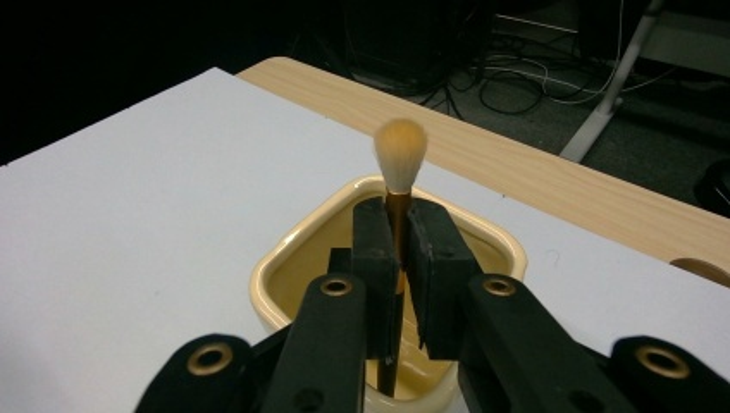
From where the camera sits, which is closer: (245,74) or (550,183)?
(550,183)

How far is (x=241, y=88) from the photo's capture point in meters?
0.450

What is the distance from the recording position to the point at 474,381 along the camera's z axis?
0.071 meters

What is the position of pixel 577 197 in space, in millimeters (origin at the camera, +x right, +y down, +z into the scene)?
(189, -8, 331)

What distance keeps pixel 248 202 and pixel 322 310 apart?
10.56 inches

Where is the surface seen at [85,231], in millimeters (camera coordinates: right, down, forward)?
(-227, 21, 302)

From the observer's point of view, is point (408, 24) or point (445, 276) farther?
point (408, 24)

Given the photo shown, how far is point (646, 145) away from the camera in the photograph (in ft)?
4.383

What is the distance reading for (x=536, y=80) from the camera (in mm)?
1679

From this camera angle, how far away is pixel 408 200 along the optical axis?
0.105 meters

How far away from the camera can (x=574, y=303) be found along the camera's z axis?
237 mm

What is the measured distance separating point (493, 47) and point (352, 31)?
0.797m

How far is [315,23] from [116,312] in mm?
1390

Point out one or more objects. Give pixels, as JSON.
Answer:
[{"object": "brush", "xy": [400, 159]}]

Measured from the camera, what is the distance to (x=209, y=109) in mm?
420

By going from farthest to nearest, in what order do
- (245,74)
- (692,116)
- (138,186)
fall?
(692,116), (245,74), (138,186)

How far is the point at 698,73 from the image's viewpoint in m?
1.513

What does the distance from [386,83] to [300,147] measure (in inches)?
55.36
